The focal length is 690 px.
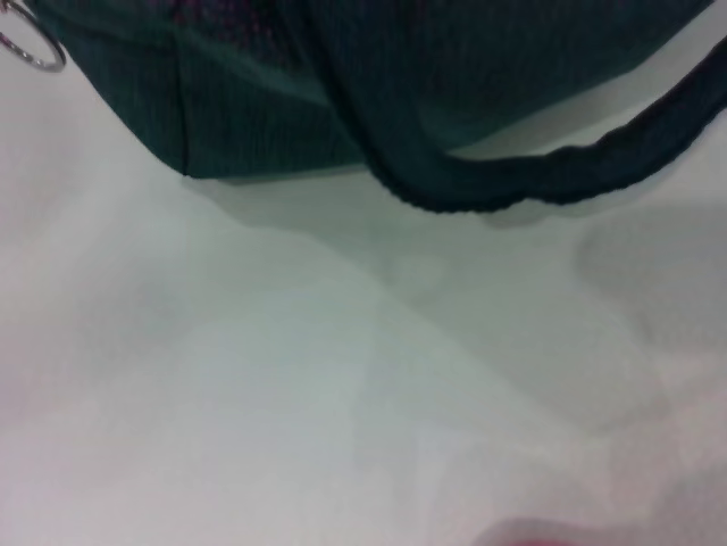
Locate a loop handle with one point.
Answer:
[511,188]

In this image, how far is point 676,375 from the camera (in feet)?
0.795

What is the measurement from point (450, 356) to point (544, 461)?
0.048 m

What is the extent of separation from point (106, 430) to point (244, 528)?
0.064m

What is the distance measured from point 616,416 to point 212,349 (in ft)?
0.486

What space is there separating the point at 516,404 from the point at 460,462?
2.8 centimetres

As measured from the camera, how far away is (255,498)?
246 millimetres

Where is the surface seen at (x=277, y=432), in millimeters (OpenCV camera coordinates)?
(-34, 57, 250)

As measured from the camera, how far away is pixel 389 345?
0.253 meters

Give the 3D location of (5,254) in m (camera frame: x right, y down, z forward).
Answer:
(-0.145, -0.008, 0.276)

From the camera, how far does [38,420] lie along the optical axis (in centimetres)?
26.0

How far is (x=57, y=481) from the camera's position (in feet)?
0.830

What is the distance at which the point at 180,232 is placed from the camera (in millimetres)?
272

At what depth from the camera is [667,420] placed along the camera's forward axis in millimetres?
240

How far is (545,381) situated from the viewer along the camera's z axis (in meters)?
0.246

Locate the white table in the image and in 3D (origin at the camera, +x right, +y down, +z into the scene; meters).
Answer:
(284, 375), at (-0.032, 0.037, 0.255)
